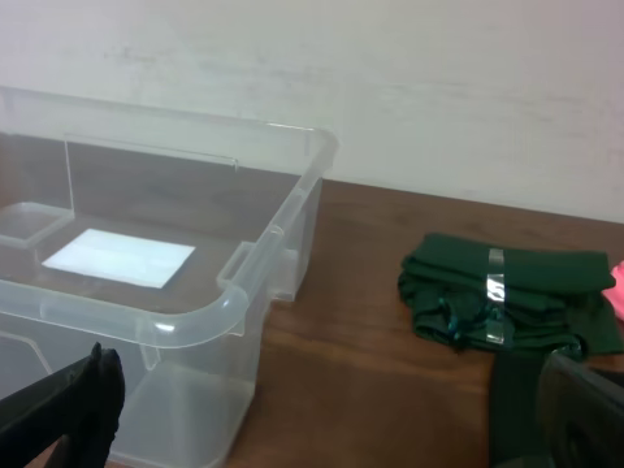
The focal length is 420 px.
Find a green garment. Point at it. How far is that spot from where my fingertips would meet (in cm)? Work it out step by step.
Where the fingertips would meet: pixel (328, 387), depth ≈ 9.5 cm
Green garment: pixel (554, 312), depth ≈ 33.6 cm
Ahead = object depth - fingertip depth = 33.6 - 9.5 = 24.1 cm
Right of the fingertips ≈ 18.1 cm
Down from the fingertips ≈ 3.0 cm
Total distance = sqrt(ahead^2 + right^2 + down^2) = sqrt(24.1^2 + 18.1^2 + 3.0^2) = 30.3 cm
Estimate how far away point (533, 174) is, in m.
0.57
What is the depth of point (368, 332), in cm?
35.8
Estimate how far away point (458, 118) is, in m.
0.55
